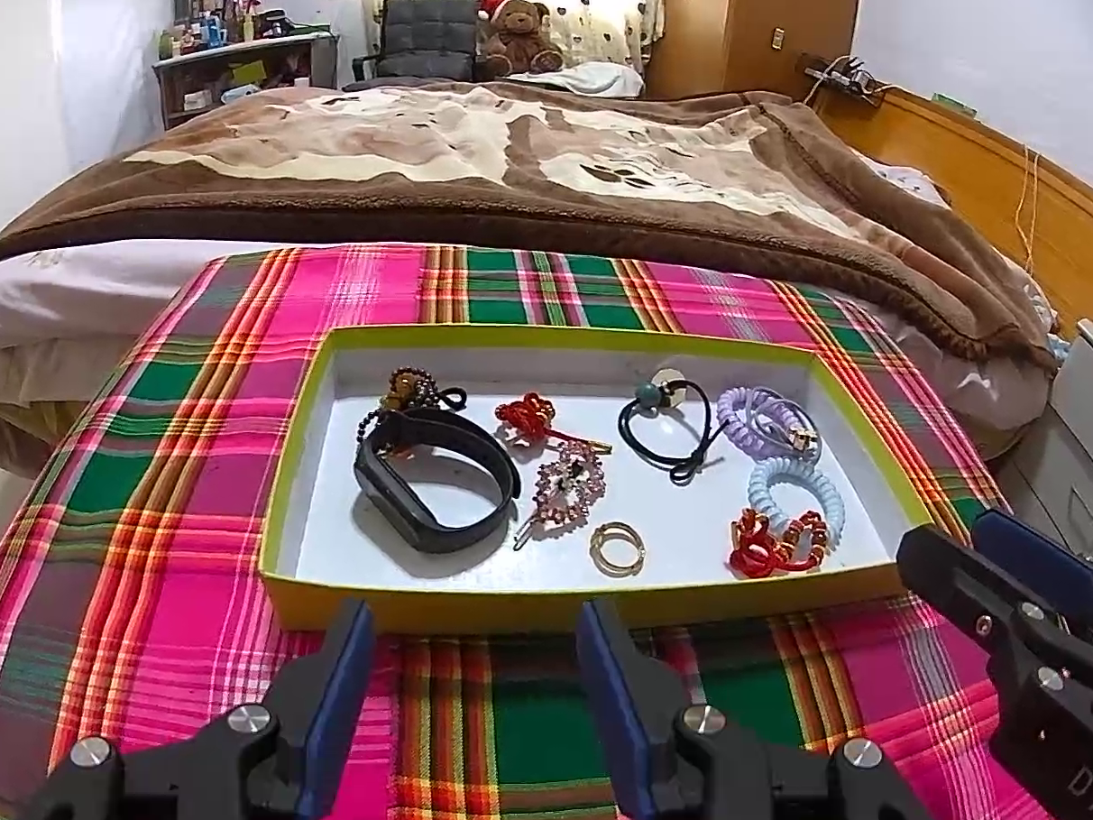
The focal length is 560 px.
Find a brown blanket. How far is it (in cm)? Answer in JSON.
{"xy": [734, 179], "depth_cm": 97.3}
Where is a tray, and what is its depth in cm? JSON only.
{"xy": [328, 547], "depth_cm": 21.0}
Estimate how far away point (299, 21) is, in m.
1.839
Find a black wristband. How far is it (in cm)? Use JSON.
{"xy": [399, 428], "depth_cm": 23.0}
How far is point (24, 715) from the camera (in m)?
0.141
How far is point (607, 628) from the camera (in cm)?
10.4
